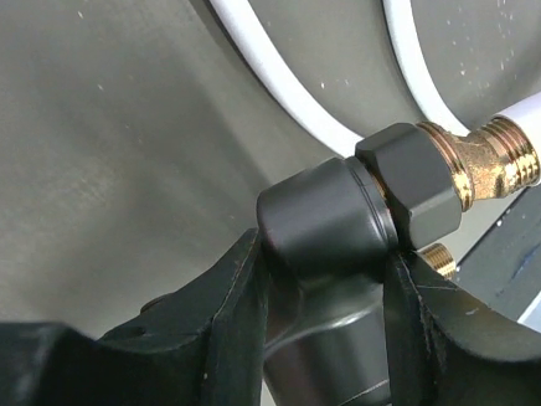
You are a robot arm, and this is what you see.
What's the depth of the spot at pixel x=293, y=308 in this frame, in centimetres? 12.9 cm
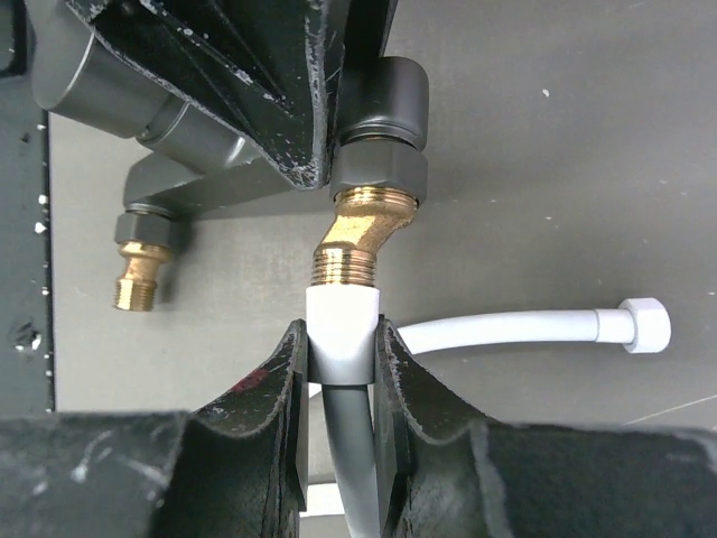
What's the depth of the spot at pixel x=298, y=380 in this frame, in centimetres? 10.2 cm
